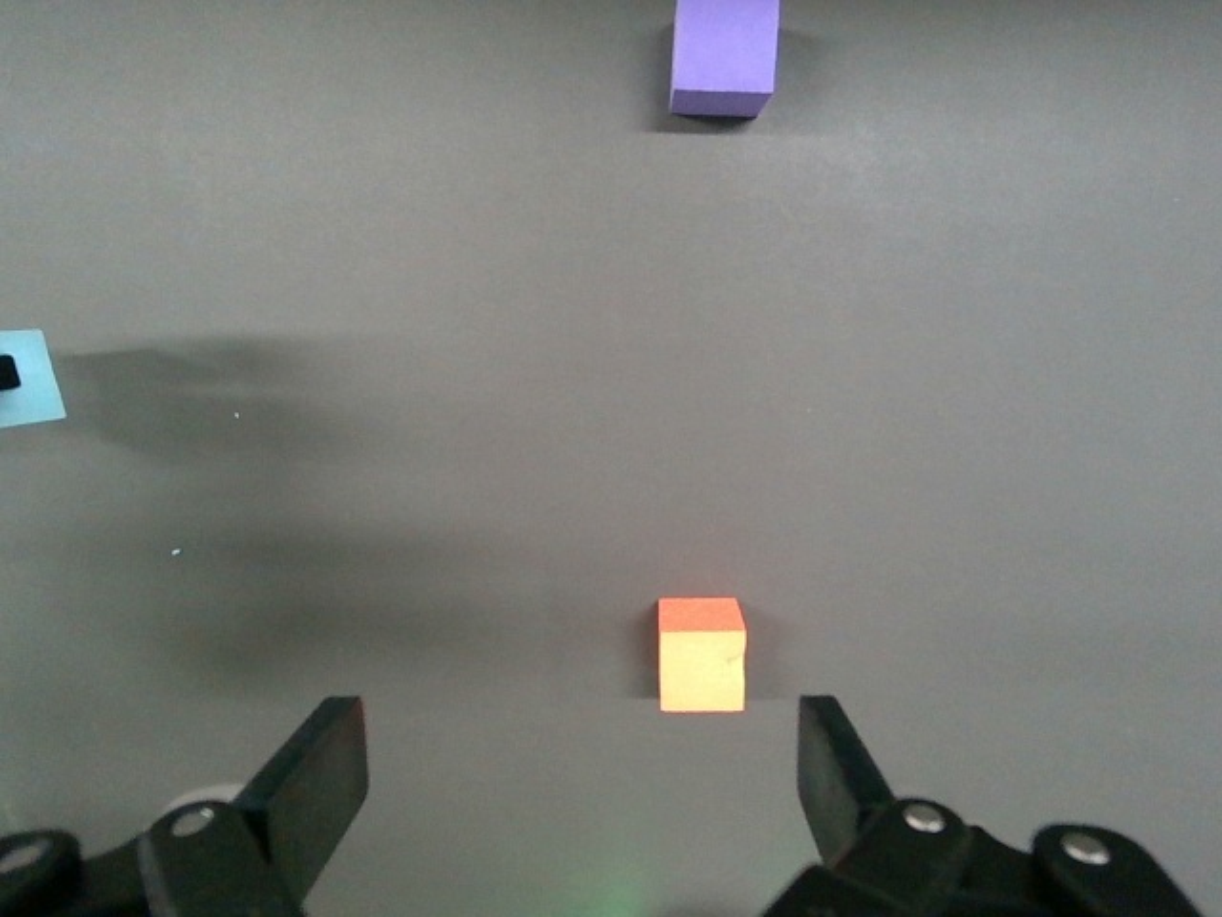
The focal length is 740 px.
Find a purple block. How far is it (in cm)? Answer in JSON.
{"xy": [722, 65], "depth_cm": 45.1}
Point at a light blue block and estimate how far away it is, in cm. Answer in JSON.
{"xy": [35, 402], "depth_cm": 42.8}
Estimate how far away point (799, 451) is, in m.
0.56
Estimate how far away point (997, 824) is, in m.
0.61
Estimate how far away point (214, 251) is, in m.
0.54
